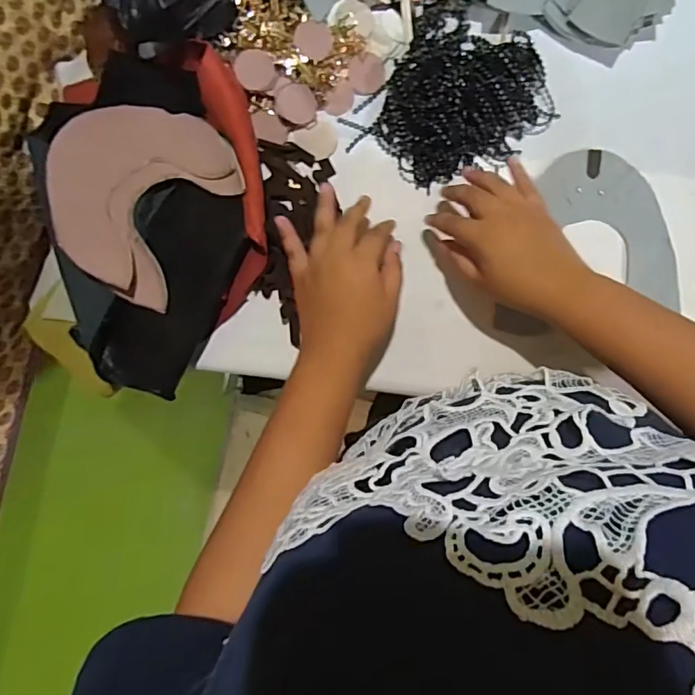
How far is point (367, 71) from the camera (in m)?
0.470
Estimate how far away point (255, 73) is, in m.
0.455
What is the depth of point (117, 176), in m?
0.434
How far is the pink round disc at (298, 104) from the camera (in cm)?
46.3
